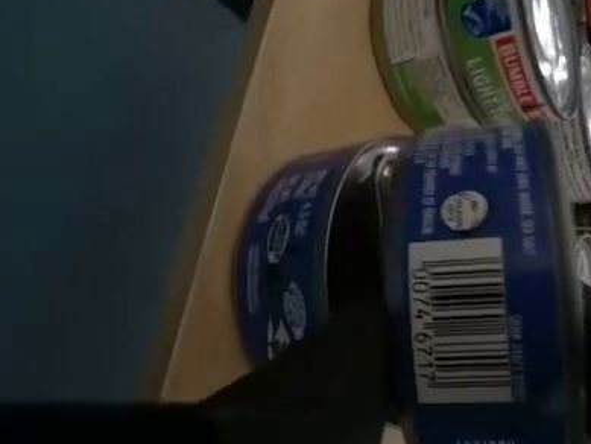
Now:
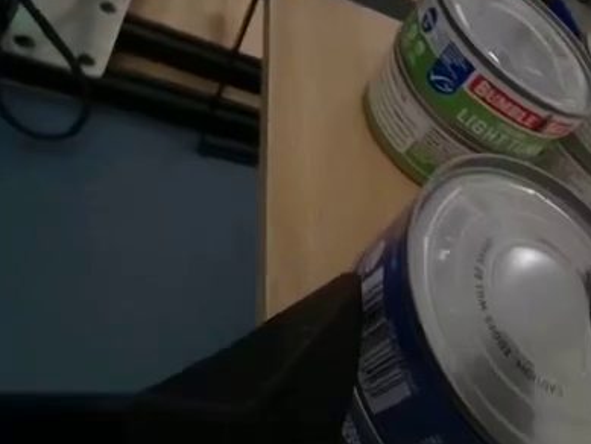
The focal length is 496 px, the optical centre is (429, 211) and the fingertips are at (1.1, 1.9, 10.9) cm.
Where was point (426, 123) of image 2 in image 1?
[434, 49]
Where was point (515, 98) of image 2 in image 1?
[528, 73]
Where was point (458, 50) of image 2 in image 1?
[505, 2]
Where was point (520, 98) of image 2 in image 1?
[532, 76]
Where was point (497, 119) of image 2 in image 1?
[501, 82]
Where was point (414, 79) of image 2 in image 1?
[446, 2]
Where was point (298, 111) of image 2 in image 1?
out of view
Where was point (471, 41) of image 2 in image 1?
[522, 1]
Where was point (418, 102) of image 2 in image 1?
[439, 25]
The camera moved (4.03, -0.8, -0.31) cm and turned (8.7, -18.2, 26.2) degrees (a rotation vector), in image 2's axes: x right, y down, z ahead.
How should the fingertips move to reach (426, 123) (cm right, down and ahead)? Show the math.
In image 1: (434, 49)
Lens distortion: small
With the camera's turn undone = (434, 49) rotated by (-8.7, 18.2, -26.2) degrees = (532, 102)
Shift in x = 532 - 426 = 106 px
Pixels from centre = 532 - 429 = 103 px
Depth = (focal length * move right - pixels from centre * move ahead) / shift = (496 * 4.03 - 103 * (-0.31)) / 106 = (1998.88 - (-31.93)) / 106 = 2030.81 / 106 = 19.2 cm
Right of the camera = (x - centre x) * depth / focal length = (426 - 429) * 19.2 / 496 = -0.1 cm
Down from the camera = (y - centre y) * depth / focal length = (123 - 211) * 19.2 / 496 = -3.4 cm
From the fingertips = (right, down, depth) - fingertips = (-0.1, -3.4, 19.2) - (1.1, 1.9, 10.9) = (-1.2, -5.3, 8.3) cm
Would closing now pinch that exact spot? no
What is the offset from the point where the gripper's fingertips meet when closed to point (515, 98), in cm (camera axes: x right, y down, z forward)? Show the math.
In image 1: (528, 73)
Lens distortion: small
With the camera's turn undone = (528, 73) rotated by (-8.7, 18.2, -26.2) degrees = (633, 72)
Shift in x = 633 - 515 = 118 px
Pixels from centre = 633 - 429 = 204 px
Depth = (focal length * move right - pixels from centre * move ahead) / shift = (496 * 4.03 - 204 * (-0.31)) / 118 = (1998.88 - (-63.24)) / 118 = 2062.12 / 118 = 17.5 cm
Right of the camera = (x - centre x) * depth / focal length = (515 - 429) * 17.5 / 496 = 3.0 cm
Down from the camera = (y - centre y) * depth / focal length = (98 - 211) * 17.5 / 496 = -4.0 cm
From the fingertips = (right, down, depth) - fingertips = (3.0, -4.0, 17.5) - (1.1, 1.9, 10.9) = (1.9, -5.9, 6.6) cm
Would closing now pinch that exact spot? no
